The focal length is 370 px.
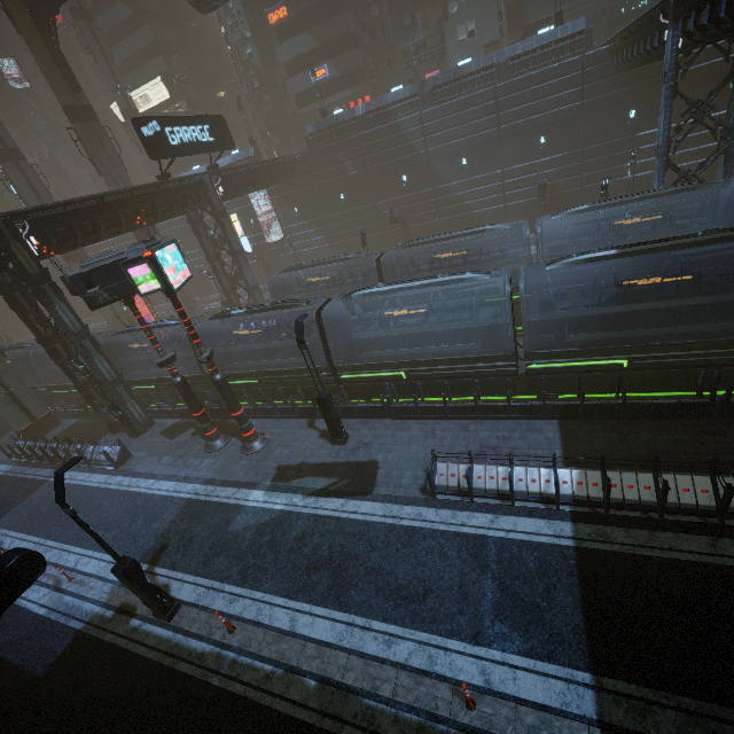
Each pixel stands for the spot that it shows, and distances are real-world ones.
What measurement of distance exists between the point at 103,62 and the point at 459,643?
5993 cm

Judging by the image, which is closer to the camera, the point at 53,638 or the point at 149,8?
the point at 53,638

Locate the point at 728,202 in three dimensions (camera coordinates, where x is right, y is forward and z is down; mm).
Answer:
(16237, 16469, -7385)

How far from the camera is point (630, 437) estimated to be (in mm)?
11992

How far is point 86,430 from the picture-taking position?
2395cm

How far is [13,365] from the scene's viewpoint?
29.0 metres

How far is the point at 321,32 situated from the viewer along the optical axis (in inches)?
1497

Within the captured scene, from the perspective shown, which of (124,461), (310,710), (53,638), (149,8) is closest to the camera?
(310,710)

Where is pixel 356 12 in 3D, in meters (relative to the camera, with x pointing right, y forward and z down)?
(-1.10, 36.94, -35.73)

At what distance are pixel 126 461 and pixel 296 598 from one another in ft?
45.6

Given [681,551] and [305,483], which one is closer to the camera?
[681,551]

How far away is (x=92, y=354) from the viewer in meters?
19.1

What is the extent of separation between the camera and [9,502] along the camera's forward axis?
62.4 feet

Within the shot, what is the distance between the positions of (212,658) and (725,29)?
25.5m

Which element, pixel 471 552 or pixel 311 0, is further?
pixel 311 0

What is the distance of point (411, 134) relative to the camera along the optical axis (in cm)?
3216

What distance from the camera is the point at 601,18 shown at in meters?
32.4

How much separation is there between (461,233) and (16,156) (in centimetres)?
4056

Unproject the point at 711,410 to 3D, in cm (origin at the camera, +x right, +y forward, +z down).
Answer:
(1082, 1152, 135)

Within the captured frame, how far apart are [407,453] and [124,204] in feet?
67.8

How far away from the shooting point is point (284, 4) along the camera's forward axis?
3766 centimetres

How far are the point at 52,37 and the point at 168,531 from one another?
35.1 metres

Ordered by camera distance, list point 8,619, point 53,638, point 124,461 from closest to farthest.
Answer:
point 53,638 → point 8,619 → point 124,461
